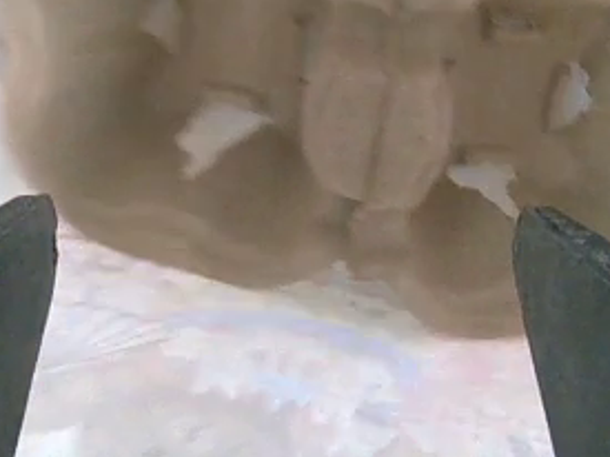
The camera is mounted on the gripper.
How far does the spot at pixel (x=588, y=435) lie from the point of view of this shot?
about 11.7cm
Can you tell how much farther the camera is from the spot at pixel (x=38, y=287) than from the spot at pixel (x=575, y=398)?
about 2.2cm
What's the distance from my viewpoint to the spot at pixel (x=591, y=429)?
about 11.6cm
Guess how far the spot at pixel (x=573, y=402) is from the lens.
about 12.3cm
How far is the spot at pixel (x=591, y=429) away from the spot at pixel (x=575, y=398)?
about 0.6cm
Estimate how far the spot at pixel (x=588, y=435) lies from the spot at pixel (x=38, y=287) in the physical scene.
about 8.6cm
